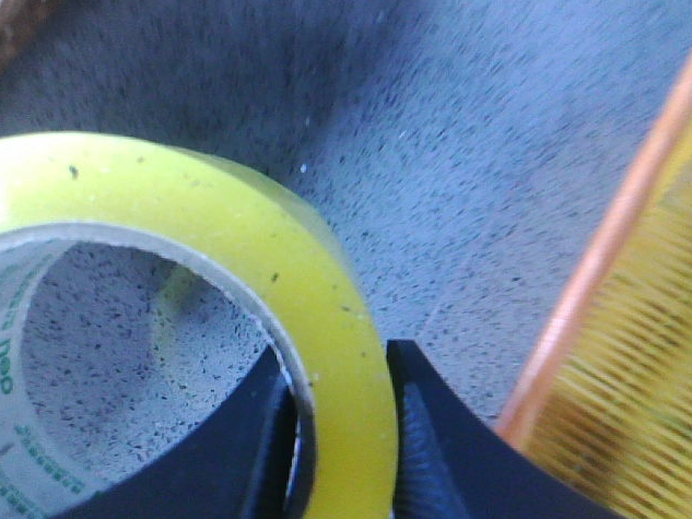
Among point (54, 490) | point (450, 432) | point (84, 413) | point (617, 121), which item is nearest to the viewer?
point (450, 432)

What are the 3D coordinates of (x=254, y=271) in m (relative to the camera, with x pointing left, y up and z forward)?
(0.015, -0.002, 0.085)

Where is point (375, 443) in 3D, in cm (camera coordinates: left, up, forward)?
(-0.5, -3.2, 9.5)

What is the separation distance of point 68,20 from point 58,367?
0.497 ft

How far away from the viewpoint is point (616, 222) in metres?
0.172

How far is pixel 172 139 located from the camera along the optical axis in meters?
0.241

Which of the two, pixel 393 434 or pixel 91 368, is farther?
pixel 91 368

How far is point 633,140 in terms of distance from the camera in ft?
0.827

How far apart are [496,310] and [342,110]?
0.116 meters

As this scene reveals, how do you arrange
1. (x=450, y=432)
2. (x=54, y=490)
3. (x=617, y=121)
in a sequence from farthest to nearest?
(x=617, y=121), (x=54, y=490), (x=450, y=432)

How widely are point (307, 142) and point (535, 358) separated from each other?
138mm

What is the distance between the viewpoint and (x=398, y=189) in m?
0.248

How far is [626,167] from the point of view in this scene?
25.2 cm

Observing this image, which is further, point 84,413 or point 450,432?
point 84,413

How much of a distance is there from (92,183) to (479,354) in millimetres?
199

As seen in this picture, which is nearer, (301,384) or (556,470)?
(301,384)

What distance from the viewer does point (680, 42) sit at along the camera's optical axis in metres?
0.254

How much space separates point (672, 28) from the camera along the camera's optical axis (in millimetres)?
254

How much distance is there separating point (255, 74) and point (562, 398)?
0.650 feet

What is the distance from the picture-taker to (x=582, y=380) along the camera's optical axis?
0.785ft

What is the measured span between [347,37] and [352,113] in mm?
35

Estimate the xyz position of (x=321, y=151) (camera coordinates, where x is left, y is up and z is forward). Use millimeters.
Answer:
(11, 50, 246)

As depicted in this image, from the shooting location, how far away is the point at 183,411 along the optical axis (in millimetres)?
235
